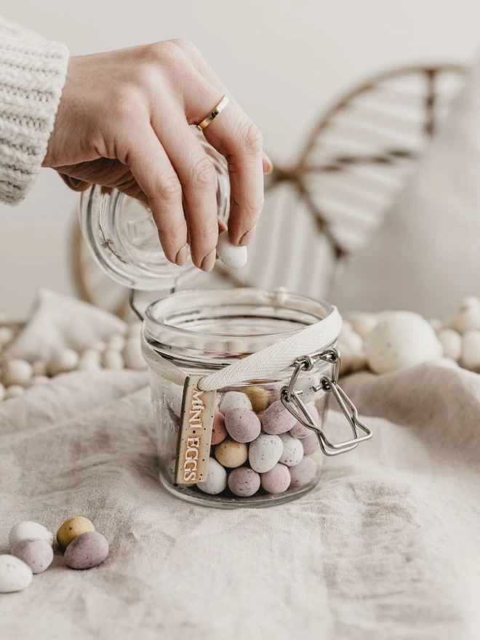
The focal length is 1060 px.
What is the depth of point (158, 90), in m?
0.463
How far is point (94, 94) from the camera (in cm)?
46.3
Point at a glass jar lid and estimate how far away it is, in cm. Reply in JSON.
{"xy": [139, 234], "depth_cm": 58.6}
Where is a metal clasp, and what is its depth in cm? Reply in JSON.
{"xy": [338, 396], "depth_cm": 48.5}
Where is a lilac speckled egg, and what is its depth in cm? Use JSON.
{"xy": [86, 550], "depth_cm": 45.2}
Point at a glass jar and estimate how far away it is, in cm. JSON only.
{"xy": [214, 344], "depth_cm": 48.7}
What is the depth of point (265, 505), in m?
0.500
